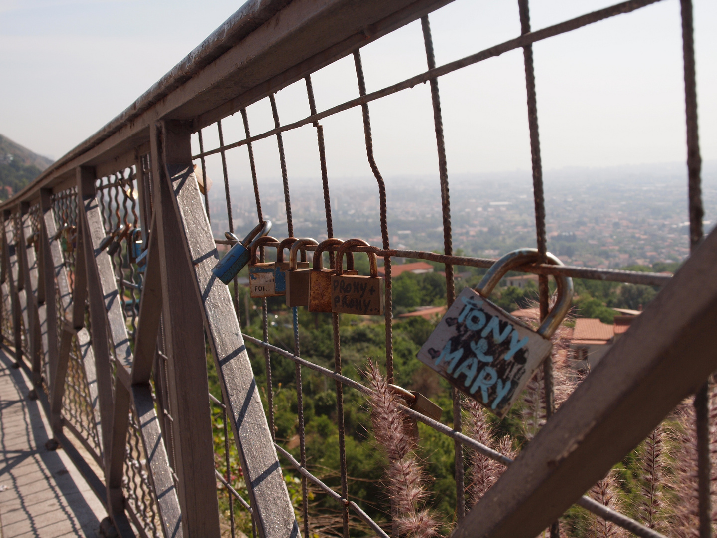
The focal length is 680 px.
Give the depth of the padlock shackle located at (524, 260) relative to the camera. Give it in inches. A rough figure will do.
13 inches
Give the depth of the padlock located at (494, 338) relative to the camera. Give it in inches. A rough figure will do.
12 inches
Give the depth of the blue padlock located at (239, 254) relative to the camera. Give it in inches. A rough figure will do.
21 inches
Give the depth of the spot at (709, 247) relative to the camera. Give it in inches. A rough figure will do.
10 inches
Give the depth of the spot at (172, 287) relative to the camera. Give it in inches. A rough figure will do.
24 inches
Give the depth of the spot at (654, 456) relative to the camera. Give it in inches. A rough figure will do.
14 inches
